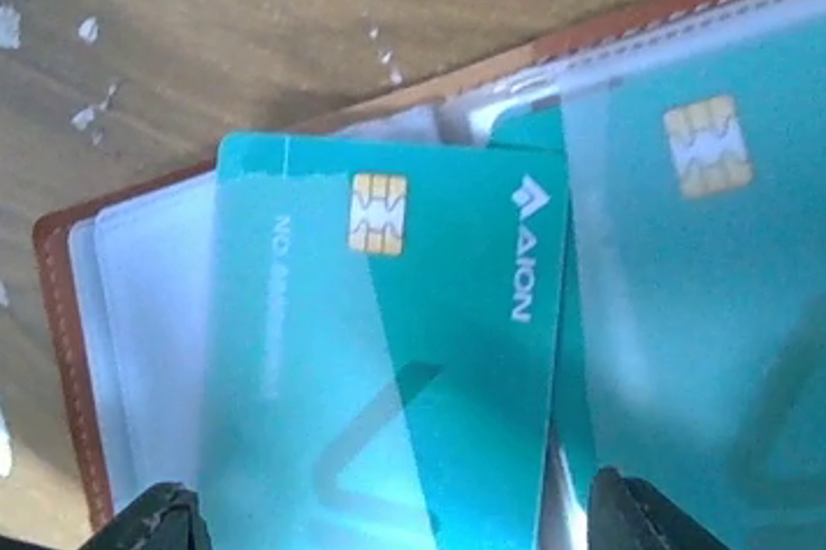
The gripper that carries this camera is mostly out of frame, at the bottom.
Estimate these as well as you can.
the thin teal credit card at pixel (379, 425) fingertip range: 0.03 metres
